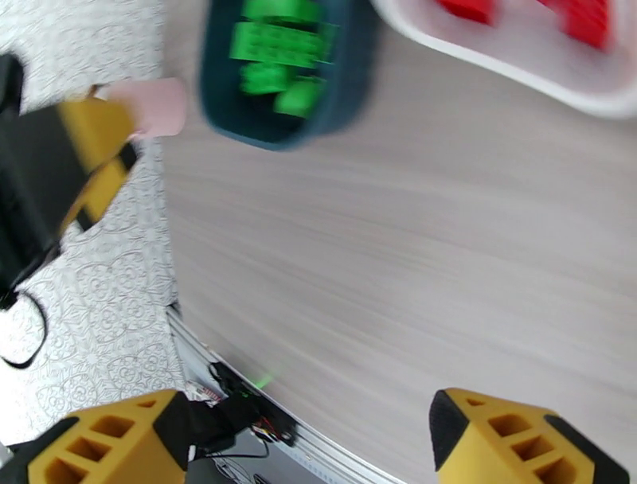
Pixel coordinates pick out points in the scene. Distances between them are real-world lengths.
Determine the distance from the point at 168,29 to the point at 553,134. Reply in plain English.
Looks like 21.4 inches.

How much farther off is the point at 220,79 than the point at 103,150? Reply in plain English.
Estimated 6.7 inches.

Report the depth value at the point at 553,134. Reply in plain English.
6.1 inches or so.

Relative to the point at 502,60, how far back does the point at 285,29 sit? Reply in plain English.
It's 2.4 inches deeper.

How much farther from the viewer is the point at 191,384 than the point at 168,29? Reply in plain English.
9.3 inches more distance.

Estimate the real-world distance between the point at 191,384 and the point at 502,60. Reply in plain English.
They're about 29.7 inches apart.

